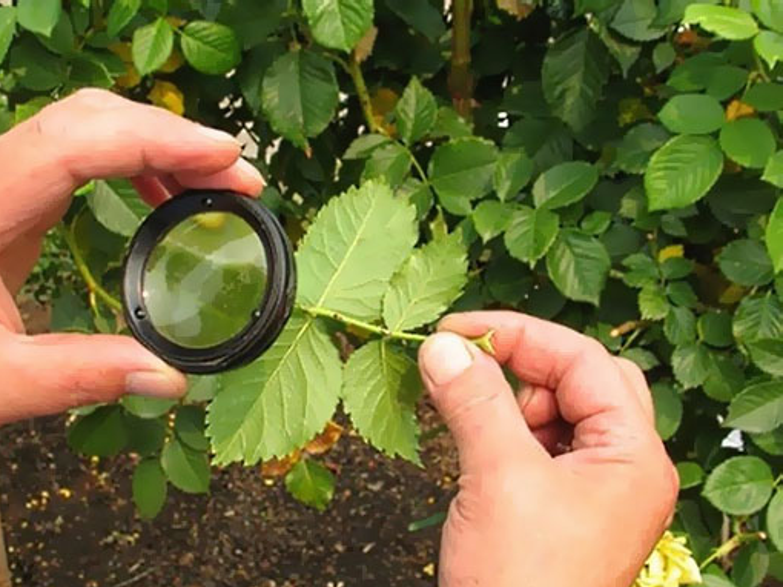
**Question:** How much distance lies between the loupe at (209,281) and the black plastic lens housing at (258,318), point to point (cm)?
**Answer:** About 4.7 cm.

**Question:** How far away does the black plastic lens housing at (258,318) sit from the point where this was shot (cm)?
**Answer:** About 51.3 cm.

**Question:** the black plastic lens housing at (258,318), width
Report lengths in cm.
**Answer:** About 5.7 cm.

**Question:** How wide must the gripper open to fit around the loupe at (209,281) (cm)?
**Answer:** About 6.0 cm.

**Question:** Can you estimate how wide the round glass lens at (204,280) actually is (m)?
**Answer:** About 0.046 m.

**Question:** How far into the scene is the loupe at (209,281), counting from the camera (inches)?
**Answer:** About 21.8 in.

